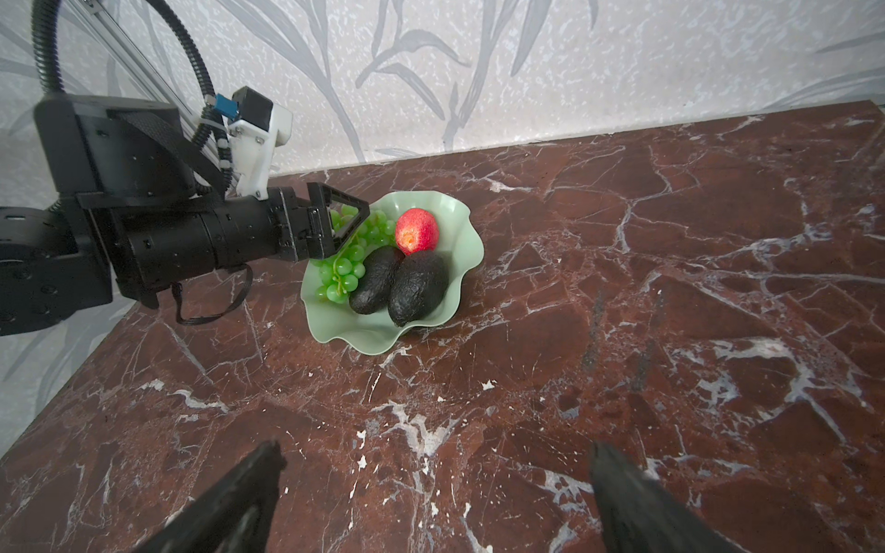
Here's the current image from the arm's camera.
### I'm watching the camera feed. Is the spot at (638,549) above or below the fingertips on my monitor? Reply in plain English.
In the picture, the spot at (638,549) is below the fingertips.

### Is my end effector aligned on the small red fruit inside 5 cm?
Yep.

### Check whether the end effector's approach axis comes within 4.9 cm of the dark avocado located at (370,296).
Nope.

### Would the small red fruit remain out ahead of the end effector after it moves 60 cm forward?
Nope.

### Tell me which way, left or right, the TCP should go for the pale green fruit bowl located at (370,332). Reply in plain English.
Left.

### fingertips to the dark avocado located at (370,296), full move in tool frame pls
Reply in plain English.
In the gripper frame, the offset from the fingertips to the dark avocado located at (370,296) is 6.8 cm left, 9.7 cm down and 26.0 cm forward.

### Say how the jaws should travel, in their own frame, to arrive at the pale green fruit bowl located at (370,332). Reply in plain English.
Move the gripper 6.6 cm left, 12.6 cm down and 23.3 cm forward.

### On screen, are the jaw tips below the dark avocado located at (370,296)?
Yep.

